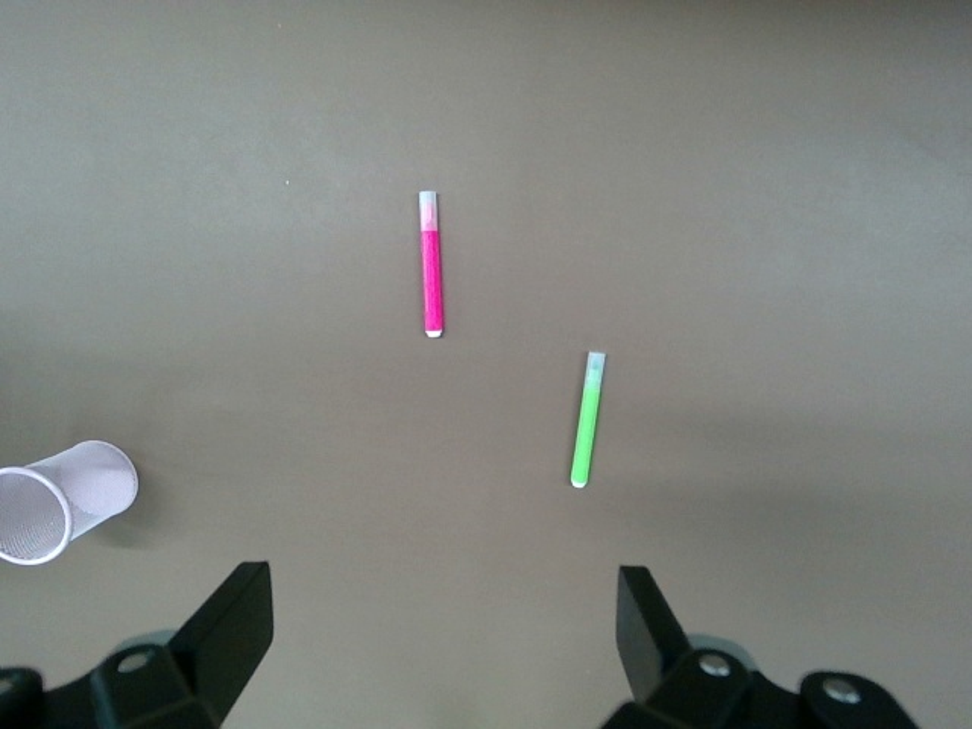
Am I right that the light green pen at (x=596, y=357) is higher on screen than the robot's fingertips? Yes
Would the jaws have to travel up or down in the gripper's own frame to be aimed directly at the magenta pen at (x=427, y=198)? Up
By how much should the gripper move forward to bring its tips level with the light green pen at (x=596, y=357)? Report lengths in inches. 15.4 in
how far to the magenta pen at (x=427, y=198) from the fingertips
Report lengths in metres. 0.430 m
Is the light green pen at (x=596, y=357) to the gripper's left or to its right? Right
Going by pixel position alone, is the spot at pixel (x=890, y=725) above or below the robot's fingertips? Below
